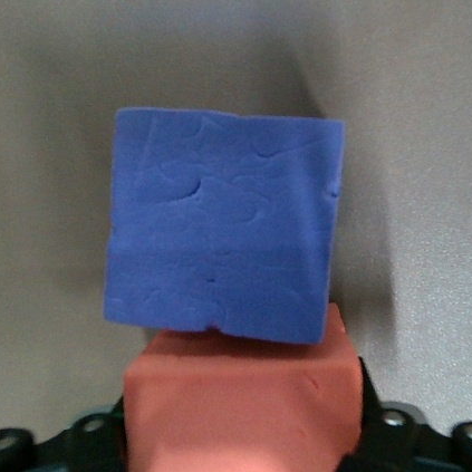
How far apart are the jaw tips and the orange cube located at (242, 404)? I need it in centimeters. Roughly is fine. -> 6 centimetres
